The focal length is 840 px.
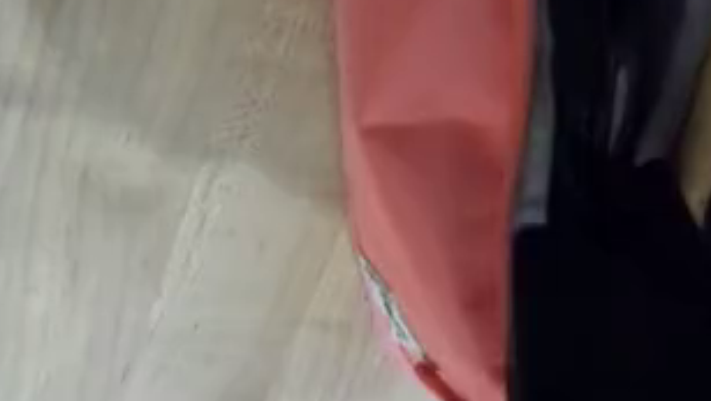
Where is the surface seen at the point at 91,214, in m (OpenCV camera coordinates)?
(-0.073, 0.003, 0.255)

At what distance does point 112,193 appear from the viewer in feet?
0.832

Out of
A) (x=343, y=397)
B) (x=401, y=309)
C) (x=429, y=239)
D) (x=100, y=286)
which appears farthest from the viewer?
(x=343, y=397)

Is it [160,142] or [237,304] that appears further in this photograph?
[237,304]

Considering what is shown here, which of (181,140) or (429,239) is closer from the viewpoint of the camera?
(429,239)

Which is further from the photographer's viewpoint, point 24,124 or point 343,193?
point 343,193

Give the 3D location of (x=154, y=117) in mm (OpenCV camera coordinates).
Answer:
(-54, -23, 243)

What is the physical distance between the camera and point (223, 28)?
23.4 cm

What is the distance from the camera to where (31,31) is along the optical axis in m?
0.225

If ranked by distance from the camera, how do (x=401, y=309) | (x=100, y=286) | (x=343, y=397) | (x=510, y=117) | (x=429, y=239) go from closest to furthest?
(x=510, y=117) < (x=429, y=239) < (x=401, y=309) < (x=100, y=286) < (x=343, y=397)

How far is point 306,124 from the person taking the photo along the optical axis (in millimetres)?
254

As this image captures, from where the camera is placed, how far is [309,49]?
24.2cm

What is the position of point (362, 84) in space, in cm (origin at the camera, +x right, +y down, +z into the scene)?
(0.2, -2.6, 18.9)

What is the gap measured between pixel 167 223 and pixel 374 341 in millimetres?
86

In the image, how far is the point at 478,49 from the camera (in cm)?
17.7

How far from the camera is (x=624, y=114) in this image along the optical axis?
7.89 inches

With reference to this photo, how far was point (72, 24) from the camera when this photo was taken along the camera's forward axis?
0.225 metres

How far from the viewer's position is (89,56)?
231 mm

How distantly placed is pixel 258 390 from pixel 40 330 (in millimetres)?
72

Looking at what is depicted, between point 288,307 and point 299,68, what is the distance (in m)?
0.085

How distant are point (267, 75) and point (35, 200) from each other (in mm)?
71

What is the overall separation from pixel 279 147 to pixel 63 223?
6.2 cm
